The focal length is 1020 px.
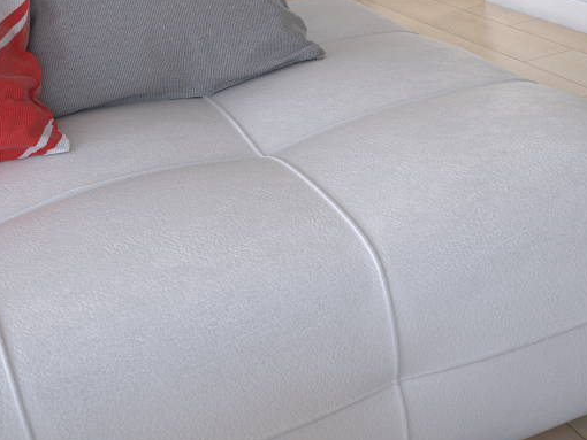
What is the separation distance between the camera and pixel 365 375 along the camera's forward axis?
1.18 metres

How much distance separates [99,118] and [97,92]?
0.17ft

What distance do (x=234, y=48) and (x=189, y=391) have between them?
76cm

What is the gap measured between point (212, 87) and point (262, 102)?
13 centimetres

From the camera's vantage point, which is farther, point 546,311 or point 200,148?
point 200,148

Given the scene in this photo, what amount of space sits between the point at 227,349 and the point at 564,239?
0.43m

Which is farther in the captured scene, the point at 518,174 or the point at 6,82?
the point at 6,82

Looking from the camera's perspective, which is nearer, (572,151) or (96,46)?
(572,151)

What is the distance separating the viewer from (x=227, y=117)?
63.5 inches

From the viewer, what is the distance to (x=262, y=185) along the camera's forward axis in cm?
131

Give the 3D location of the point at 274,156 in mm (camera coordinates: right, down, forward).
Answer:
(-26, -88, 1435)

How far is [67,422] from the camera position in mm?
1061

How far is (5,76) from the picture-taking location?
150cm

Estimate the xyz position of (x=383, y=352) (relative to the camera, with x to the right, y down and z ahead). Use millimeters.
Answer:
(105, 154, 1175)

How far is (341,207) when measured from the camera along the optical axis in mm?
1240

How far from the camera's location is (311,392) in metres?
1.15

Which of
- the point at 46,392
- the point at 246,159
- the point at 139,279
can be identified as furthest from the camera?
the point at 246,159

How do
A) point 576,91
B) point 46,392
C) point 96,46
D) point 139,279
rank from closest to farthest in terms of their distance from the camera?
1. point 46,392
2. point 139,279
3. point 96,46
4. point 576,91

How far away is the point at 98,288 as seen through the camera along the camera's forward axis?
1128 mm

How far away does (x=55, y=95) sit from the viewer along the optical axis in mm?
1625

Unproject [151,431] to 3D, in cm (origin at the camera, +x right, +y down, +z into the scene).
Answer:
(-15, 23, 110)

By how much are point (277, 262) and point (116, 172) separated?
394mm

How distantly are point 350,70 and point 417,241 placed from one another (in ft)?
1.85
